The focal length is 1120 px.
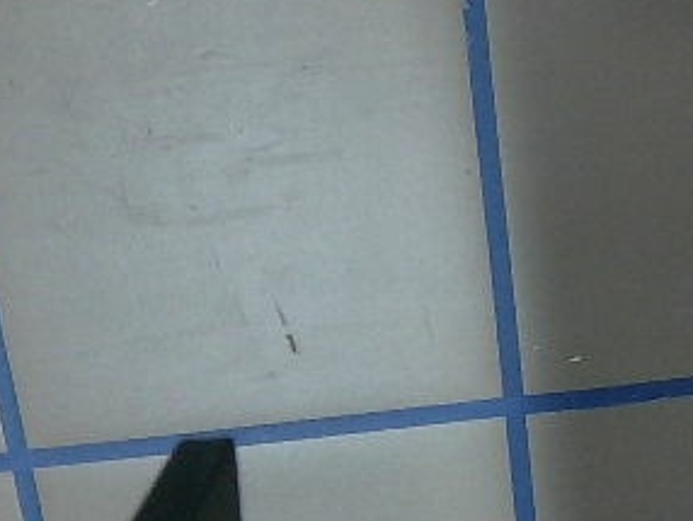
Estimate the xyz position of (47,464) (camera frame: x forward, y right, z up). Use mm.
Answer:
(546, -137, -94)

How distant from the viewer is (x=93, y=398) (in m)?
0.538

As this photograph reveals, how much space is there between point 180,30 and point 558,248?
0.194 meters

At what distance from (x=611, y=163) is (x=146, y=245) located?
21.3cm

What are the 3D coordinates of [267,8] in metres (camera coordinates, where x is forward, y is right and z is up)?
(0.492, -0.034, 0.110)

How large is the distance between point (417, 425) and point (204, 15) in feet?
0.686

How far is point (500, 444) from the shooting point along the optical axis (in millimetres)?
527

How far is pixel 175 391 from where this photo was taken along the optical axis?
1.753 feet

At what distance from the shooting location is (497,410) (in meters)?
0.524

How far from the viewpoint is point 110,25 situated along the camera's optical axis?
19.70 inches

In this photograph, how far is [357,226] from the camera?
20.14 inches

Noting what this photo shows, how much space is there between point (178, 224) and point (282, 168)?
2.11 inches

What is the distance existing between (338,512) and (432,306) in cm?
10.8

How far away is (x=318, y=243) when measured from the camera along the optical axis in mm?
515

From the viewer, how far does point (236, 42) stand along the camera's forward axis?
1.630 ft

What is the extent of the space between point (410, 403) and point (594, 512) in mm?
102

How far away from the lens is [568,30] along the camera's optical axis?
1.578 feet

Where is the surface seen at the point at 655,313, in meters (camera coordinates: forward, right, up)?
(0.509, 0.142, -0.025)
